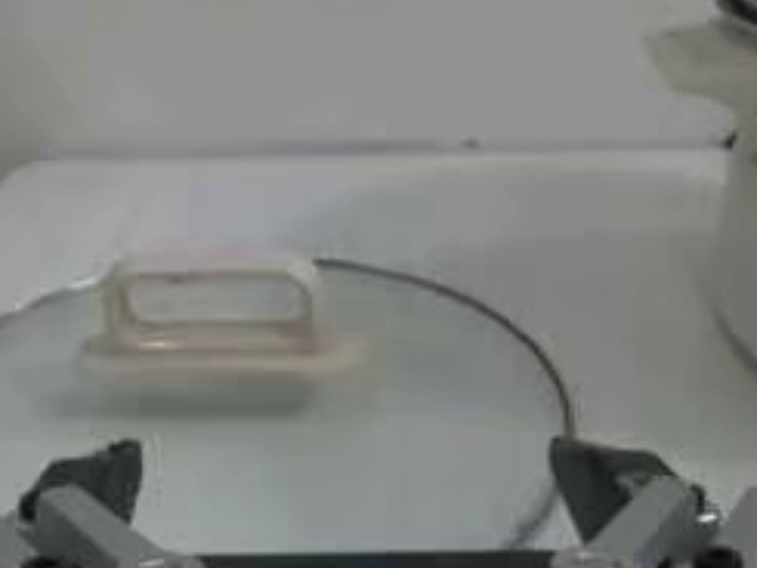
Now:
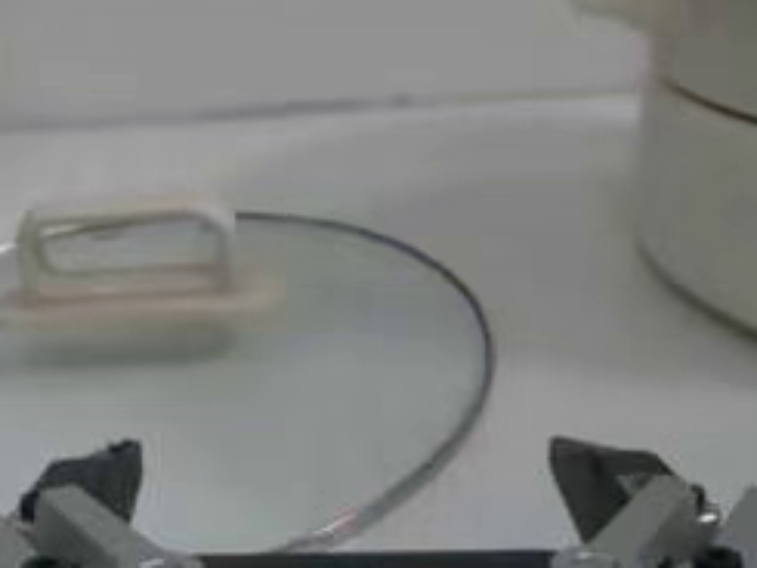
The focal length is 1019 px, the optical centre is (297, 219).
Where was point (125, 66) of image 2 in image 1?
[197, 103]
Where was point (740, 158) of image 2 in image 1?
out of view
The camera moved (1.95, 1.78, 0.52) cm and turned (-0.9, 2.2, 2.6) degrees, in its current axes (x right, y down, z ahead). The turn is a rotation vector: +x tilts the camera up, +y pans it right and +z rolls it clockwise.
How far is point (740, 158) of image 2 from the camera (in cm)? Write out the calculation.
In image 1: out of view, so can't triangulate
Depth by eye: about 36.8 cm
